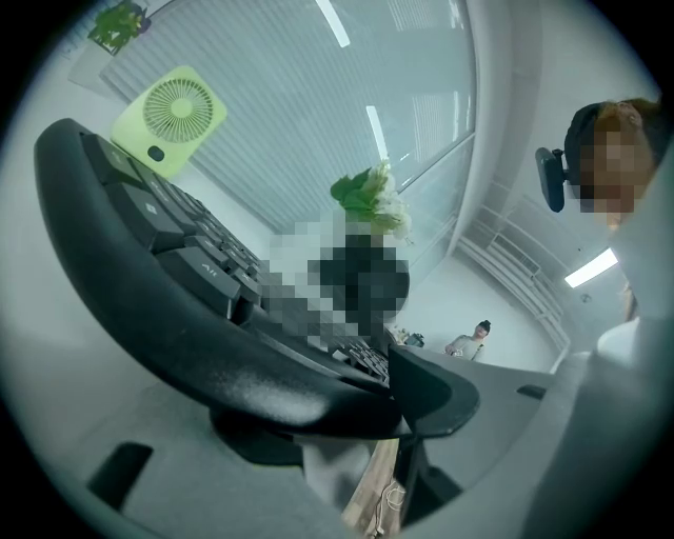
Prompt: the depth at the surface at column 312, row 155?
(A) 455mm
(B) 858mm
(C) 241mm
(D) 1618mm
Response: A

Prompt: How far away does the surface at column 455, row 296 sit from the point where this was shot?
(A) 1974mm
(B) 4153mm
Response: A

Prompt: So how far away from us is the surface at column 476, row 245 in this picture?
(A) 2650mm
(B) 1814mm
Response: B

Prompt: How far back from the lens is the surface at column 249, row 236?
(A) 163mm
(B) 317mm
Response: B

Prompt: What is the distance between the camera and the surface at column 258, row 208?
(A) 301mm
(B) 483mm
Response: B

Prompt: Quick one: depth of the surface at column 403, row 161?
(A) 658mm
(B) 449mm
(C) 966mm
(D) 1418mm
Response: A

Prompt: Distance from the surface at column 312, row 155 to the surface at column 249, row 236?
(A) 352mm
(B) 164mm
Response: A

Prompt: i need the depth for the surface at column 280, row 207
(A) 309mm
(B) 525mm
Response: B

